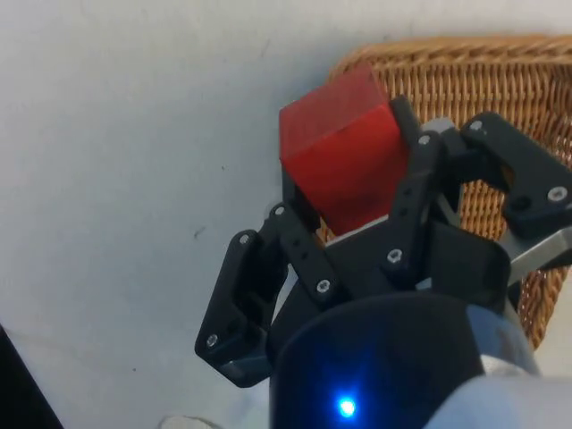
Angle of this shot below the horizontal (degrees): 53 deg
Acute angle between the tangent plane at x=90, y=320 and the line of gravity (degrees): 90 deg
